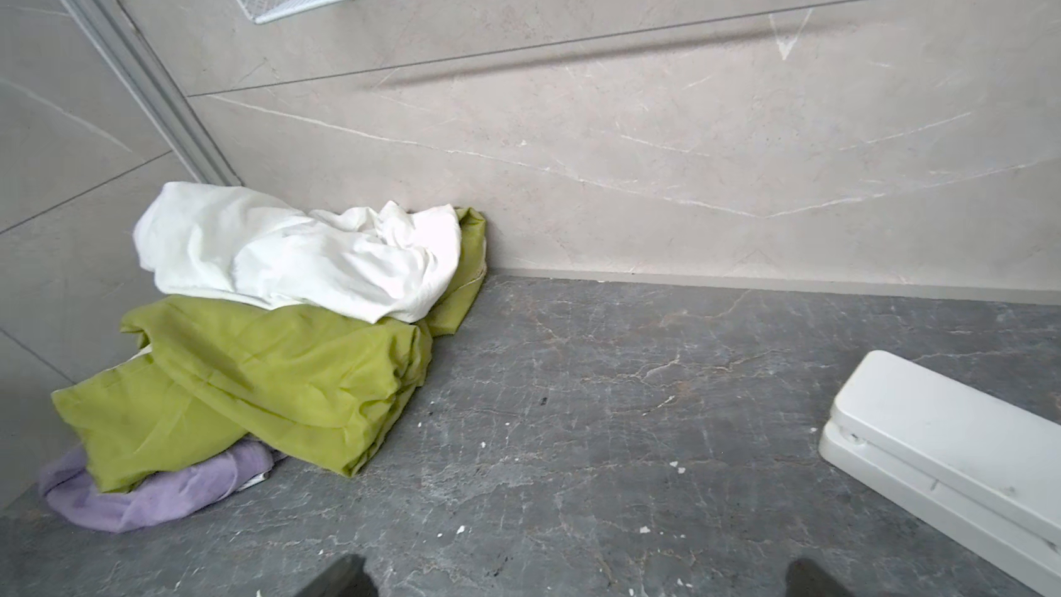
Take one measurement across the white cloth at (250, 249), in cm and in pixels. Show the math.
Actual size ≈ 32.5 cm
Edges: (134, 239), (455, 268)
Apparent size = sqrt((455 - 134)^2 + (268 - 239)^2) = 322 px
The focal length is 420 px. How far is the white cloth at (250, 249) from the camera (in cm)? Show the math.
Distance = focal length * actual size / apparent size = 420 * 32.5 / 322 = 42.4 cm
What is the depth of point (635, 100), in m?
0.400
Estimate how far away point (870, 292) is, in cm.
41.4
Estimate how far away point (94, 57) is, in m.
0.510
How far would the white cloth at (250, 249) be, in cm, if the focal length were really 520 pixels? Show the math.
Distance = focal length * actual size / apparent size = 520 * 32.5 / 322 = 52.5 cm
